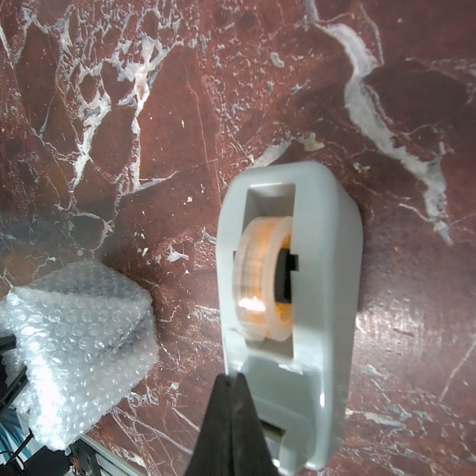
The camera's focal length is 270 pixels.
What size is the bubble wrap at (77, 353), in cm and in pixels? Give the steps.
Physical size ≈ 13.6 cm
Edge pixels: (7, 370), (155, 336)
Size in pixels = √((155 - 7)² + (370 - 336)²) = 152 px
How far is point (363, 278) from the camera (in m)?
0.153
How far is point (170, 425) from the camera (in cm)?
30.6
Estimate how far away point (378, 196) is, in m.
0.139
